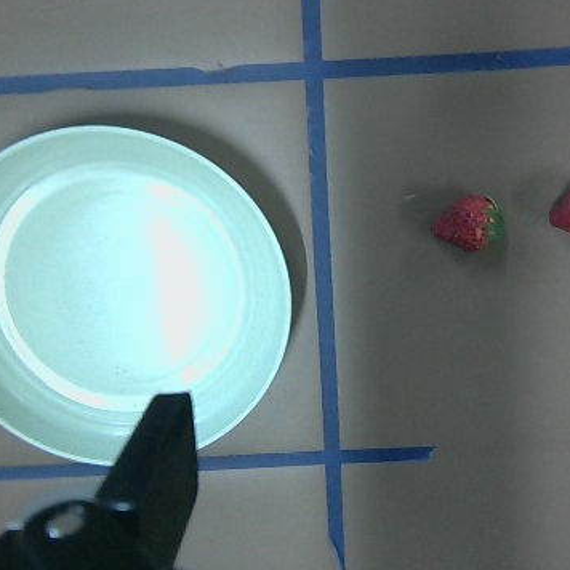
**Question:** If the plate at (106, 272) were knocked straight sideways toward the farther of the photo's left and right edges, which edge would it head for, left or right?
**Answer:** right

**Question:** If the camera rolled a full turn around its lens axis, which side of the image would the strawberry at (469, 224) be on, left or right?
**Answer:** right

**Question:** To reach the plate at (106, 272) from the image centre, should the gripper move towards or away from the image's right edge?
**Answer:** away from

